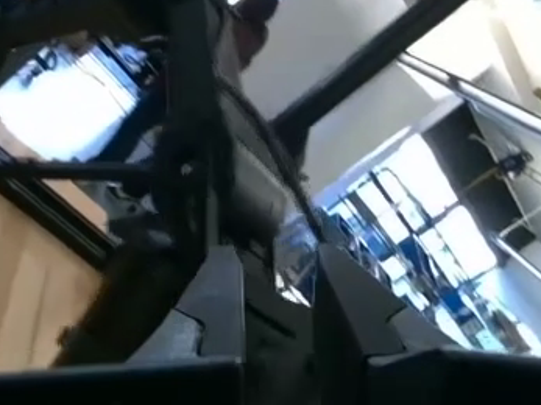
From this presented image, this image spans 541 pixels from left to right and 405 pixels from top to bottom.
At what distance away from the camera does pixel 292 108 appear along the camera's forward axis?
2.298 ft

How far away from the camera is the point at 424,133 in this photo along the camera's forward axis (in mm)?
4981

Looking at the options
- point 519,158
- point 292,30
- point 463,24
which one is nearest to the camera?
point 463,24

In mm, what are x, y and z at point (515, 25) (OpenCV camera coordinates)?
(1640, -1196, 3509)

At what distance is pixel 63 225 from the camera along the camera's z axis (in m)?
0.698

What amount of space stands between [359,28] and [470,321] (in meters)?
3.016

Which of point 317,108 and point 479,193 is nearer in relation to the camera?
point 317,108

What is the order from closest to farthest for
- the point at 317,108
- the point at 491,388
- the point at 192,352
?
1. the point at 491,388
2. the point at 192,352
3. the point at 317,108

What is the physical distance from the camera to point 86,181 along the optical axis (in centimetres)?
66.6

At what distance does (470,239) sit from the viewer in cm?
511.3

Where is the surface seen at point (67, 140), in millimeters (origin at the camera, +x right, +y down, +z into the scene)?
(-1315, -398, 3155)

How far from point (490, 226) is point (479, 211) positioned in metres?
0.202

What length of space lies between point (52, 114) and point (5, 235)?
2.798 metres

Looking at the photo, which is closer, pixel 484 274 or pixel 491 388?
pixel 491 388

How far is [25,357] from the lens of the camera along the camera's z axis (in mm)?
497

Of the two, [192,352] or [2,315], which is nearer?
[192,352]

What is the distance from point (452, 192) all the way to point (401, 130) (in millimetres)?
823

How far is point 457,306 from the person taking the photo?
516.1 centimetres

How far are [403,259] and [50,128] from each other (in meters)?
3.496

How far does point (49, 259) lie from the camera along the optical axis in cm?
64.9

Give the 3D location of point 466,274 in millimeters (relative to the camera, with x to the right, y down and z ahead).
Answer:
(1911, 708, 5162)

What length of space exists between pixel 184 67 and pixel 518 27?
3764mm

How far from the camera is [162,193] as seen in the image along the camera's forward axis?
24.9 cm
